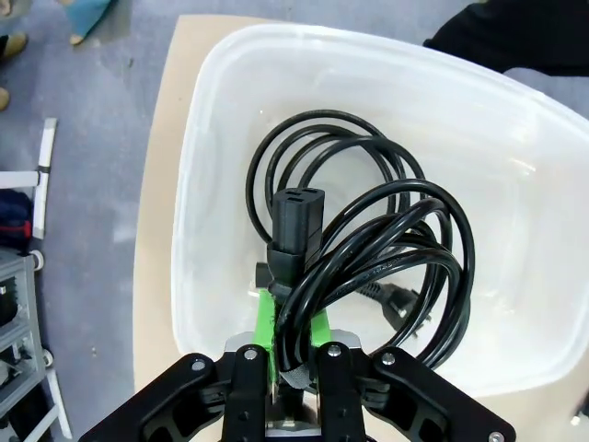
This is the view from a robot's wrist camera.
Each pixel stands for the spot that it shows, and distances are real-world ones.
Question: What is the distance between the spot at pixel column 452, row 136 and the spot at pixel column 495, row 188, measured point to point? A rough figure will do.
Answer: about 7 cm

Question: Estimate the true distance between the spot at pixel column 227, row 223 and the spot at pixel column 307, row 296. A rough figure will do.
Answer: about 14 cm

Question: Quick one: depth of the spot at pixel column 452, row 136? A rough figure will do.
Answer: about 26 cm

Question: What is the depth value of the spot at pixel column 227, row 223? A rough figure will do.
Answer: about 25 cm

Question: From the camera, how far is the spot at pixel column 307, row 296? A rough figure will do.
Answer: about 13 cm

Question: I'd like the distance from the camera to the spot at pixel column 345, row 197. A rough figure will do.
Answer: about 28 cm

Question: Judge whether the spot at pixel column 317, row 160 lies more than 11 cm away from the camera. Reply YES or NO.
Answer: YES

